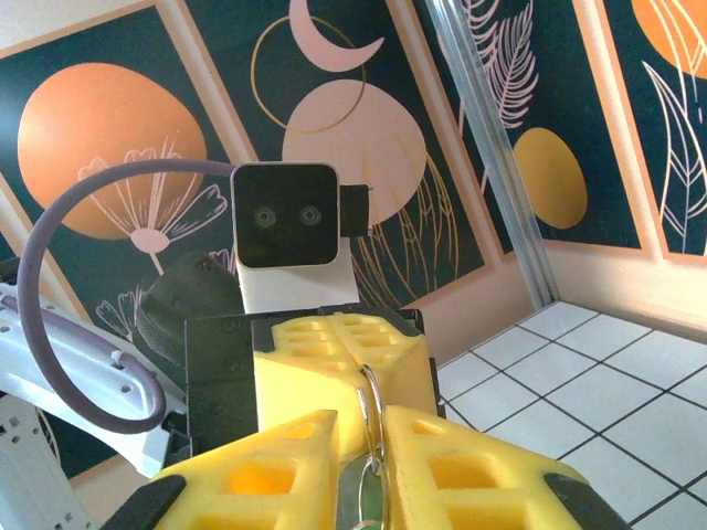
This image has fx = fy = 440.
How far is point (610, 371) from me, looking through this camera?
a) 2.45 m
b) 1.19 m
c) 0.28 m
d) 0.58 m
d) 0.58 m
How far off is point (504, 267) from whoever took this picture?
a) 0.85 m
b) 0.46 m
a) 0.85 m
Estimate depth: point (482, 177).
a) 0.82 m
b) 1.67 m
c) 0.40 m
a) 0.82 m
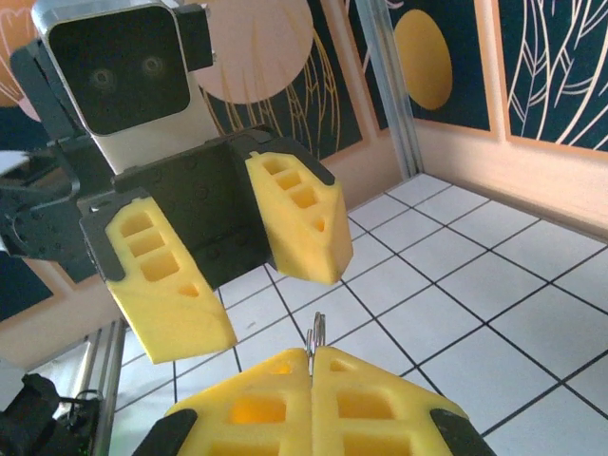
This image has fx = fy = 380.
How far is point (427, 328) from me, looking through this camera?
a) 0.32 m
b) 0.48 m
b) 0.48 m
How far off is point (489, 239) from whoever took this picture?
a) 0.57 m
b) 0.98 m
c) 2.93 m
d) 1.70 m
a) 0.57 m
Estimate depth: point (232, 187).
a) 0.10 m
b) 0.18 m
b) 0.18 m
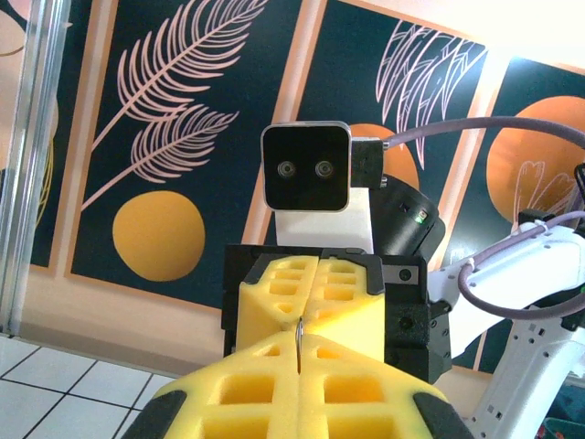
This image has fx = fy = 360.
How far is point (126, 247) from me, looking through this camera?
a) 0.70 m
b) 0.41 m
c) 0.25 m
d) 0.15 m
a) 0.70 m
How far off is point (569, 112) from whoever took this picture?
a) 1.19 m
b) 2.09 m
c) 0.68 m
d) 0.39 m
c) 0.68 m
Estimate depth: point (523, 269).
a) 1.20 m
b) 0.32 m
c) 0.62 m
d) 0.17 m
b) 0.32 m
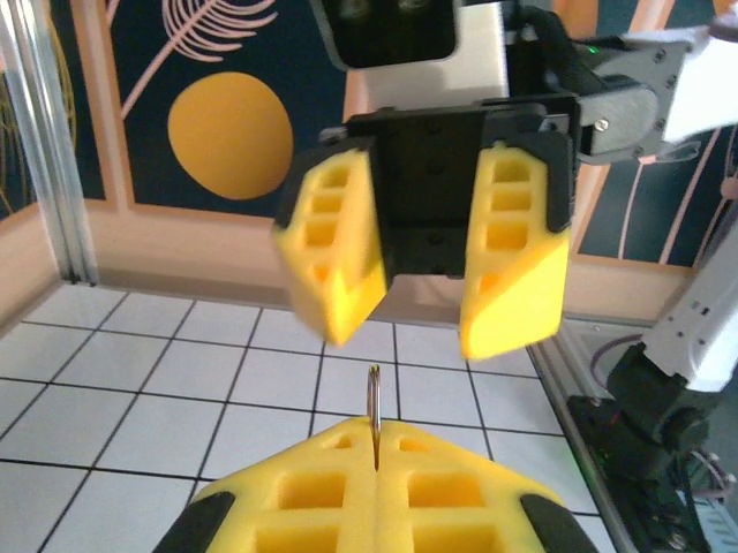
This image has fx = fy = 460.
How far is point (512, 388) from me, looking through this camera?
a) 2.58 m
b) 0.60 m
c) 5.36 m
d) 1.25 m
b) 0.60 m
How far off is point (143, 411) from whoever took this picture?
a) 2.27 m
b) 0.49 m
c) 4.87 m
d) 1.06 m
b) 0.49 m
Estimate depth: point (340, 383).
a) 0.14 m
b) 0.57 m
c) 0.28 m
d) 0.07 m
b) 0.57 m
